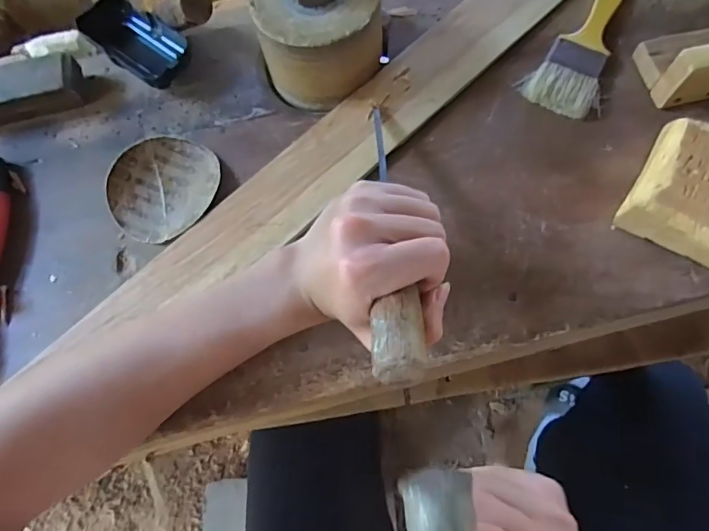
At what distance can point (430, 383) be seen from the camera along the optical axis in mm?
433

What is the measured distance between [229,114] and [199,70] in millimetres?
54

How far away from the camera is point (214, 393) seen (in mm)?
336

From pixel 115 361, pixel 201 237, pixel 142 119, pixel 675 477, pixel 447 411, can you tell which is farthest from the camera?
pixel 447 411

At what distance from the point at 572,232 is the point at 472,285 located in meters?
0.087

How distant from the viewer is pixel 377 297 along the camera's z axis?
0.860 ft

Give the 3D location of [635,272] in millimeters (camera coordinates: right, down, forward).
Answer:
(202, 5, 348)

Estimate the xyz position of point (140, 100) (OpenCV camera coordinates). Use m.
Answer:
(-0.189, -0.146, 0.426)

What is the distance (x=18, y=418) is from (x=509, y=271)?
1.053ft

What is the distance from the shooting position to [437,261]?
0.263m

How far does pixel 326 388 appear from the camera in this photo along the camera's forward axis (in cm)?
34.1

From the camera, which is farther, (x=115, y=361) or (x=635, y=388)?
(x=635, y=388)

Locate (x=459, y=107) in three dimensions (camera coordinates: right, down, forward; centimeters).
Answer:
(8.8, -13.2, 40.2)

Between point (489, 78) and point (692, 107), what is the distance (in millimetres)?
163

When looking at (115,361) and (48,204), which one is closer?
(115,361)

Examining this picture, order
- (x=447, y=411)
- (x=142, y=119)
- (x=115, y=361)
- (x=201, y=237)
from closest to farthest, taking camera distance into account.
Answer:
(x=115, y=361) → (x=201, y=237) → (x=142, y=119) → (x=447, y=411)

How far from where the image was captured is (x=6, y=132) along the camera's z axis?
0.425m

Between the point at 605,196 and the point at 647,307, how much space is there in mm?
88

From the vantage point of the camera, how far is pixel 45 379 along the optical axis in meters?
0.290

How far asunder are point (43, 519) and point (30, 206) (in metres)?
0.987

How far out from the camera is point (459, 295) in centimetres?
35.1

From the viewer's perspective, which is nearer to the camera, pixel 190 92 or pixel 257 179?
pixel 257 179

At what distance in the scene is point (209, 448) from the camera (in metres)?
1.043
